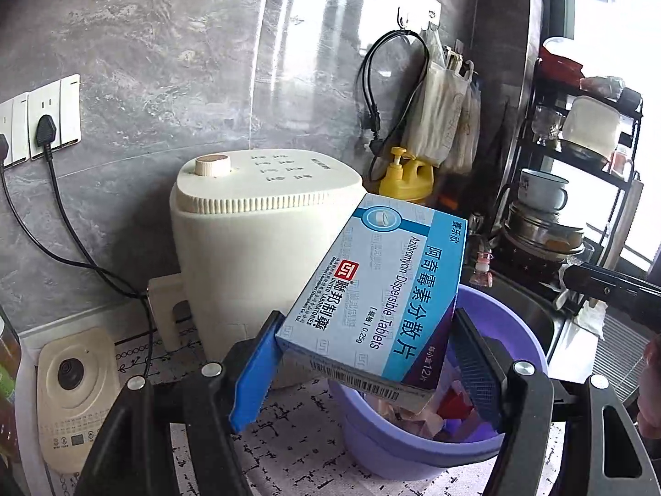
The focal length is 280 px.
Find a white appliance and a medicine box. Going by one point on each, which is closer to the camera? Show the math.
White appliance: pixel (257, 241), depth ≈ 21.0 cm
Medicine box: pixel (381, 295), depth ≈ 11.4 cm
Depths: 11.4 < 21.0
Answer: medicine box
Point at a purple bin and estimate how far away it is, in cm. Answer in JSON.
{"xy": [412, 448], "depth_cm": 13.4}
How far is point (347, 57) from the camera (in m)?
0.422
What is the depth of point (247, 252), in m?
0.210
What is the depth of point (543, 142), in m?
0.551
